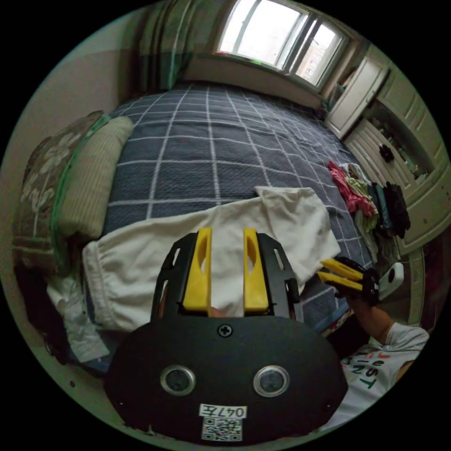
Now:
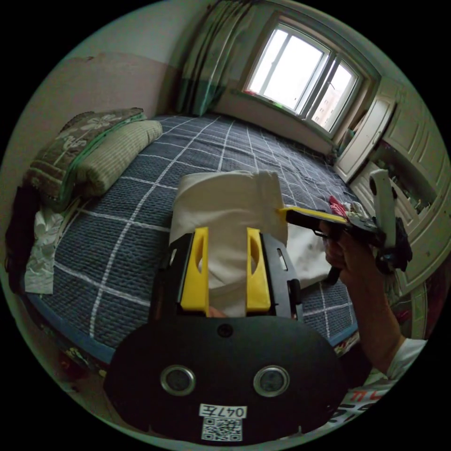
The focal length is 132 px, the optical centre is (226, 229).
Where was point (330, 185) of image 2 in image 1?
[325, 145]
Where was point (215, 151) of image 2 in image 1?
[201, 132]
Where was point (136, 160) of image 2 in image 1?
[117, 175]
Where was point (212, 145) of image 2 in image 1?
[195, 125]
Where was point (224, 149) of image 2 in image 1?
[210, 126]
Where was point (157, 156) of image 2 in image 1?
[138, 160]
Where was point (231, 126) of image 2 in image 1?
[208, 92]
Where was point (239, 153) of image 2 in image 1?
[228, 128]
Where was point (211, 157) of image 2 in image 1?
[199, 143]
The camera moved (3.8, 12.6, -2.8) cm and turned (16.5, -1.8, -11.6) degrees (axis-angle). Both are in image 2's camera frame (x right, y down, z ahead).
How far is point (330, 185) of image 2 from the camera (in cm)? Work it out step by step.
Match in image 1: (325, 145)
Lens distortion: too large to triangulate
Depth by eye ≈ 104.3 cm
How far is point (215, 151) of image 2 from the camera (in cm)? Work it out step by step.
Match in image 1: (201, 132)
Lens distortion: too large to triangulate
Depth by eye ≈ 63.3 cm
